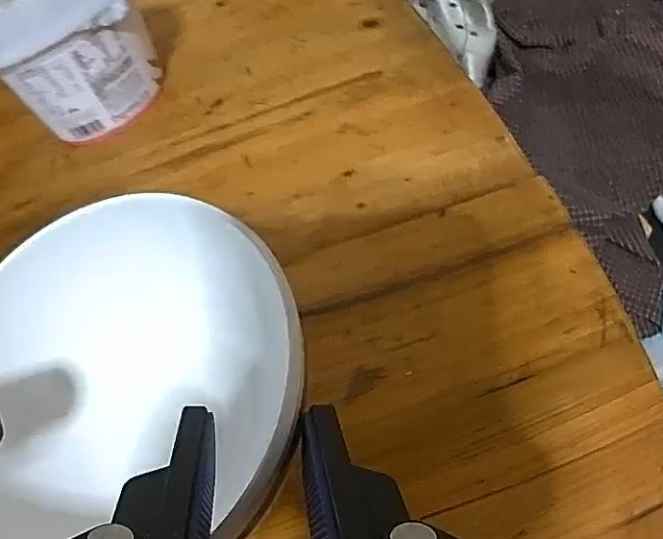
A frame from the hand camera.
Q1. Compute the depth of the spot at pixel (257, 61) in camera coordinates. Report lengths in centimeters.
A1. Roughly 36.5 centimeters

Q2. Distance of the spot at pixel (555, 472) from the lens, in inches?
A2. Roughly 7.3 inches

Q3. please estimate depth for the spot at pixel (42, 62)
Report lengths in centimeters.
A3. Roughly 29.7 centimeters

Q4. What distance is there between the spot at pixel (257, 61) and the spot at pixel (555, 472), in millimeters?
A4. Roughly 299 millimeters

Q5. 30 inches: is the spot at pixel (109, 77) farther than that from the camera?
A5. No

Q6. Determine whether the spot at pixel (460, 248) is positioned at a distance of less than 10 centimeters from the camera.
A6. No

